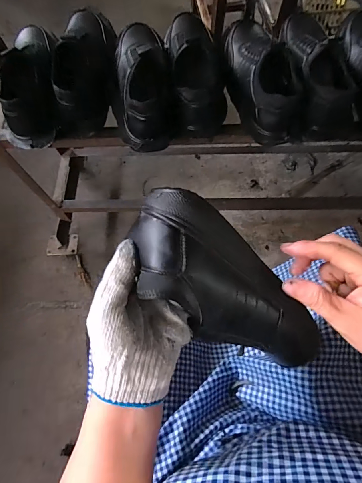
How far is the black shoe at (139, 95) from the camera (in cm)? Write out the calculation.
Opposite edges: (136, 22), (145, 152)
Actual size across the view ≈ 23.7 cm
Size in the image = √((145 - 136)² + (152 - 22)²) = 130 px
Focal length ≈ 310 px
Distance = focal length · actual size / size in the image = 310 · 23.7 / 130 = 56.5 cm
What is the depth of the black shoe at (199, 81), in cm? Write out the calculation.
Opposite edges: (187, 12), (206, 137)
Actual size across the view ≈ 23.3 cm
Size in the image = √((206 - 187)² + (137 - 12)²) = 126 px
Distance = focal length · actual size / size in the image = 310 · 23.3 / 126 = 57.3 cm
